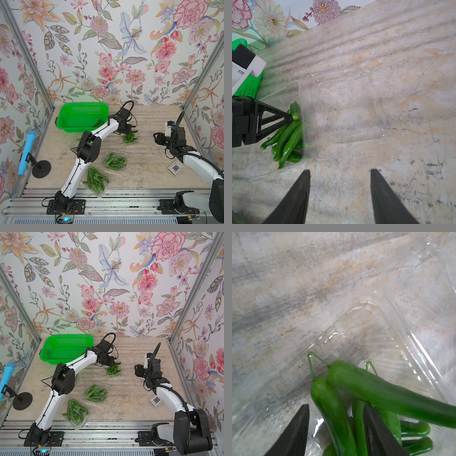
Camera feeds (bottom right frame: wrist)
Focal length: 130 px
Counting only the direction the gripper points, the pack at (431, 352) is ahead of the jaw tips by 70 mm.
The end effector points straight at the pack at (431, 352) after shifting 116 mm to the right and 7 mm up.
